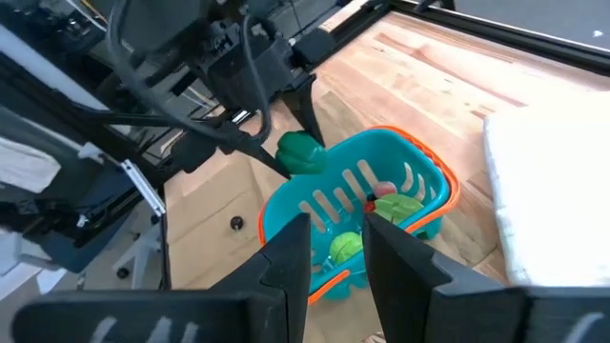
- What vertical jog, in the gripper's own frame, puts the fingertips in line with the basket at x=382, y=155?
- down 0.079 m
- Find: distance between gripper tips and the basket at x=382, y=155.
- 0.347 m
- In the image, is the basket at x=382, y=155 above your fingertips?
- yes
